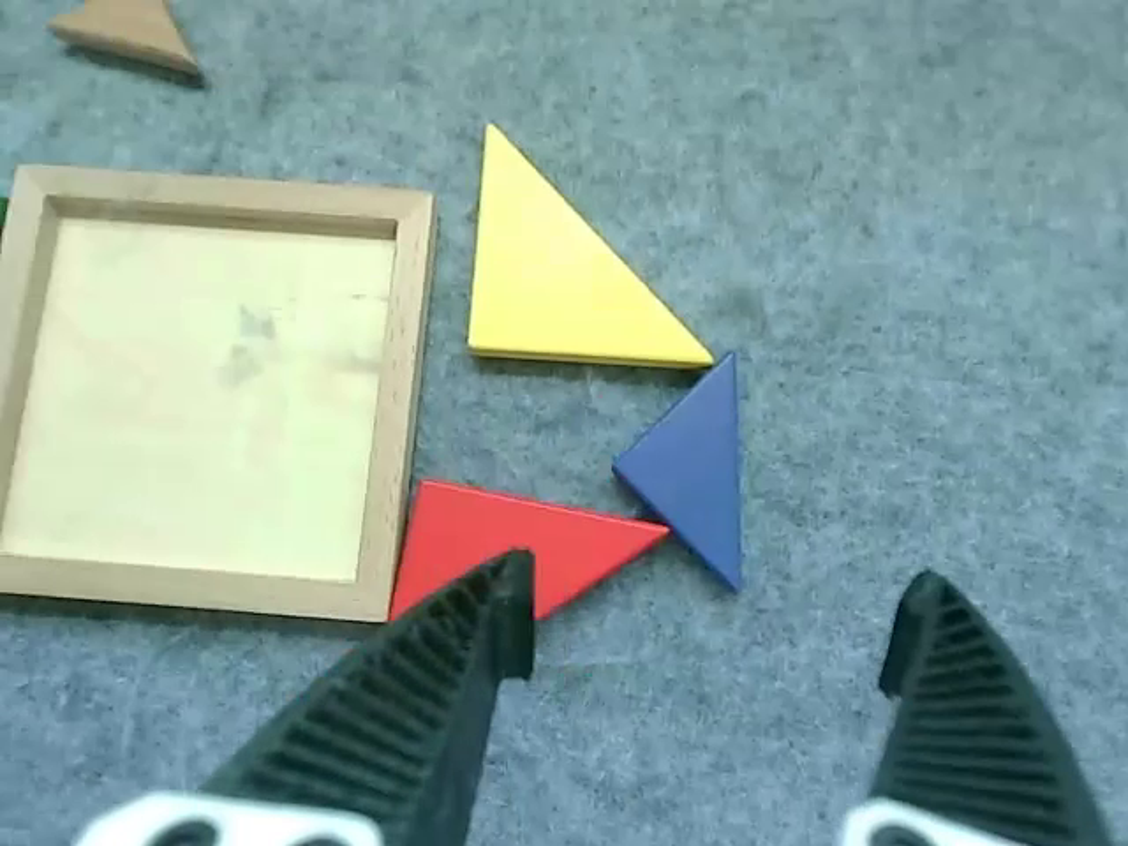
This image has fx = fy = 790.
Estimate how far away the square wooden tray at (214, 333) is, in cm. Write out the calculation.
Physical span ≈ 12.1 cm
Opposite edges: (190, 605), (222, 178)
Apparent span = √((222 − 190)² + (605 − 178)²) = 428 px
Depth = focal length × physical span ÷ apparent span = 790 × 12.1 ÷ 428 = 22.3 cm
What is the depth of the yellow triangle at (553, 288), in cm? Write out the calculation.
Physical span ≈ 4.8 cm
Opposite edges: (483, 355), (603, 241)
Apparent span = √((603 − 483)² + (355 − 241)²) = 166 px
Depth = focal length × physical span ÷ apparent span = 790 × 4.8 ÷ 166 = 22.8 cm
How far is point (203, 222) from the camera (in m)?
0.23
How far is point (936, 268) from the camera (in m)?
0.24
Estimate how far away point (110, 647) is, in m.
0.22
